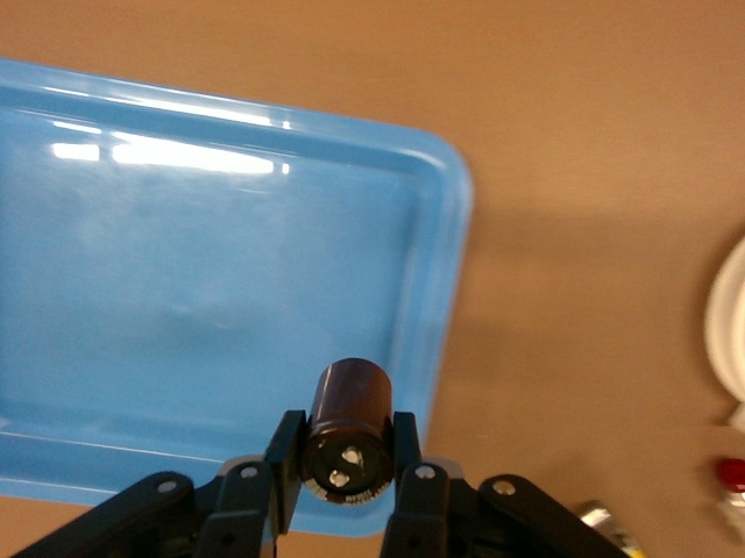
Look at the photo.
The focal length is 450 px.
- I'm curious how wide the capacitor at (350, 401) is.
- Approximately 2.6cm.
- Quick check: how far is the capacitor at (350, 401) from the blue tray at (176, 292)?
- Approximately 19.3cm.
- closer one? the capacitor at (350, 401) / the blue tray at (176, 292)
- The capacitor.
